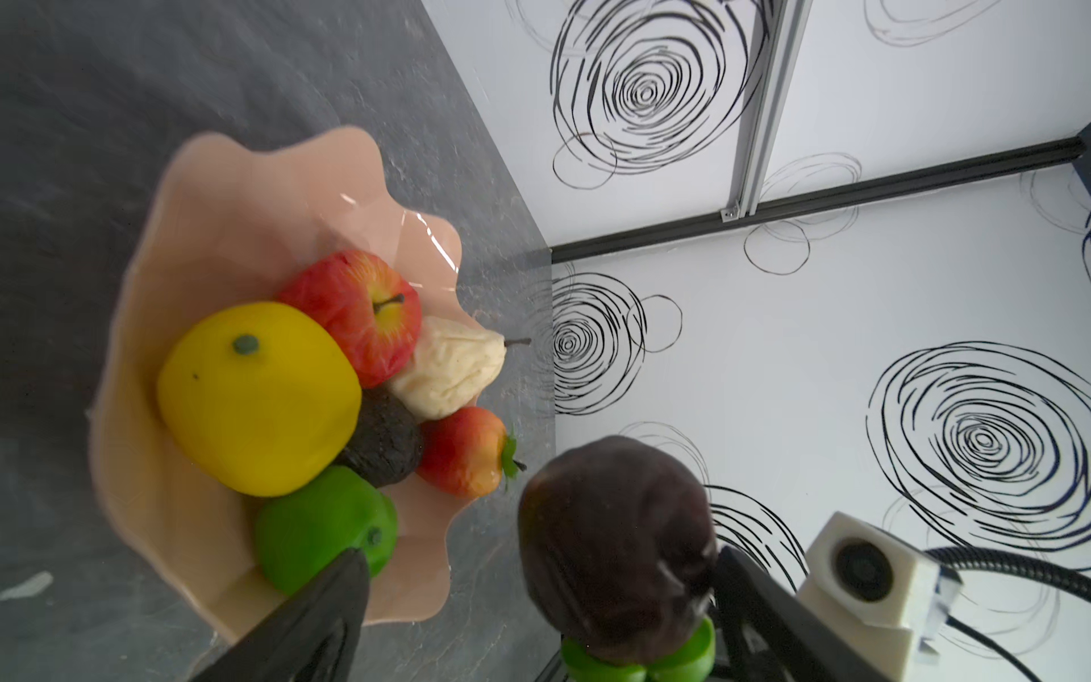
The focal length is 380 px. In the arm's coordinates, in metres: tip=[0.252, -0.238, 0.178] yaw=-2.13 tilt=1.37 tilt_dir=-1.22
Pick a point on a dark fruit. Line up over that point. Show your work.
Dark fruit: pixel (614, 543)
Spot straight below the gripper: (539, 567)
Error right in the image ≈ 0.000 m
Error up in the image ≈ 0.004 m
Image right, in the arm's axes = (cos(yaw), sin(yaw)) = (cos(-2.13), sin(-2.13)) = (-0.531, -0.848)
Image up, in the arm's axes = (-sin(yaw), cos(yaw)) = (0.848, -0.531)
Move = error right × image right + error up × image up = 0.000 × (-0.531, -0.848) + 0.004 × (0.848, -0.531) = (0.003, -0.002) m
New position = tip + move = (0.252, -0.238) + (0.003, -0.002) = (0.255, -0.240) m
Distance to move = √(0.003² + (-0.002)²) = 0.004 m
Lined up to begin with (within 0.02 m)? 0.004 < 0.02, so yes
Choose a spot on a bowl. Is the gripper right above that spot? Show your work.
Bowl: pixel (236, 177)
Spot straight below the gripper: (539, 567)
Error right in the image ≈ -0.030 m
Error up in the image ≈ 0.130 m
Image right, in the arm's axes = (cos(yaw), sin(yaw)) = (cos(-2.13), sin(-2.13)) = (-0.531, -0.848)
Image up, in the arm's axes = (-sin(yaw), cos(yaw)) = (0.848, -0.531)
Move = error right × image right + error up × image up = -0.030 × (-0.531, -0.848) + 0.130 × (0.848, -0.531) = (0.126, -0.044) m
New position = tip + move = (0.252, -0.238) + (0.126, -0.044) = (0.378, -0.282) m
Distance to move = √(0.126² + (-0.044)²) = 0.133 m
Lined up (within 0.02 m)? 0.133 ≥ 0.02, so no
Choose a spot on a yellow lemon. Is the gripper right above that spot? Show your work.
Yellow lemon: pixel (260, 395)
Spot straight below the gripper: (539, 567)
Error right in the image ≈ -0.016 m
Error up in the image ≈ 0.045 m
Image right, in the arm's axes = (cos(yaw), sin(yaw)) = (cos(-2.13), sin(-2.13)) = (-0.531, -0.848)
Image up, in the arm's axes = (-sin(yaw), cos(yaw)) = (0.848, -0.531)
Move = error right × image right + error up × image up = -0.016 × (-0.531, -0.848) + 0.045 × (0.848, -0.531) = (0.047, -0.010) m
New position = tip + move = (0.252, -0.238) + (0.047, -0.010) = (0.299, -0.248) m
Distance to move = √(0.047² + (-0.010)²) = 0.048 m
Lined up (within 0.02 m)? 0.048 ≥ 0.02, so no
